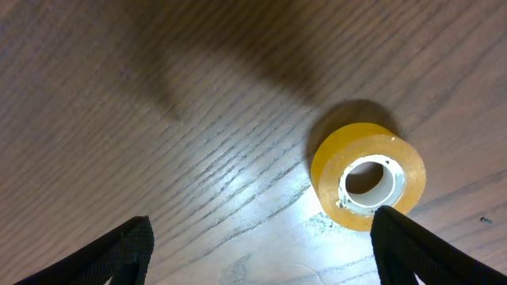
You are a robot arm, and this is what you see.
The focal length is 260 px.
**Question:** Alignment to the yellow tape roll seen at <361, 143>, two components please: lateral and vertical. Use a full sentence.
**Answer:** To aim the arm at the yellow tape roll, jog it 5.2 centimetres to the right and 2.0 centimetres up.

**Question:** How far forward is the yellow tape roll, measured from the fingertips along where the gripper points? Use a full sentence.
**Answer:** Along the gripper's pointing direction, the yellow tape roll lies ahead of the fingertips by 3.8 centimetres.

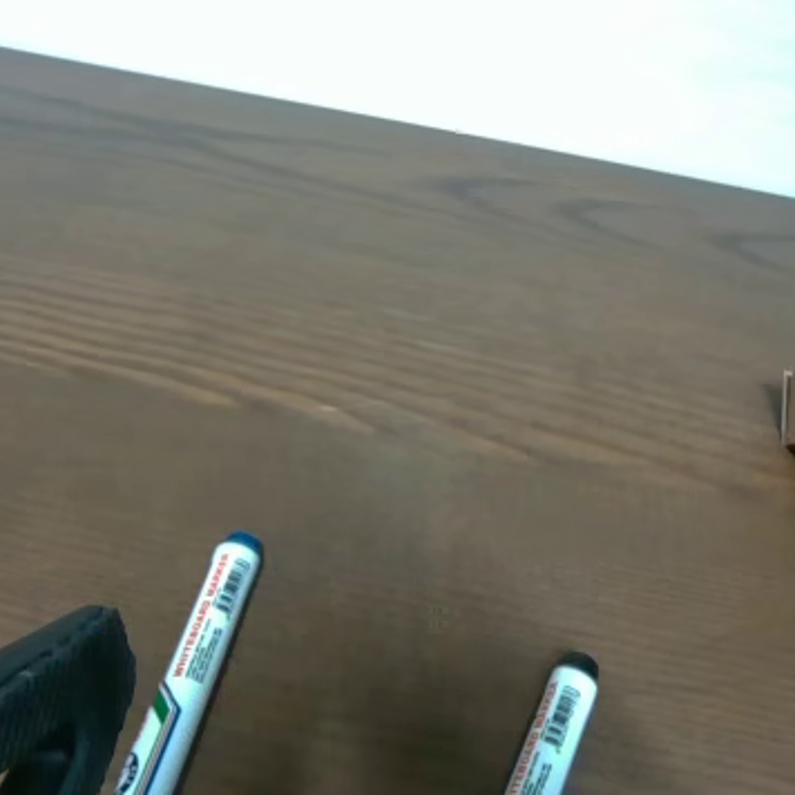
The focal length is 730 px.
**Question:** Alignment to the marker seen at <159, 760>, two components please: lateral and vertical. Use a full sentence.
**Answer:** To aim the arm at the marker seen at <159, 760>, jog it 8.4 centimetres to the left and 10.8 centimetres down.

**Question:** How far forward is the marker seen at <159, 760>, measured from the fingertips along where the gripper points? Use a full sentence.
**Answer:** Along the gripper's pointing direction, the marker seen at <159, 760> lies ahead of the fingertips by 6.5 centimetres.

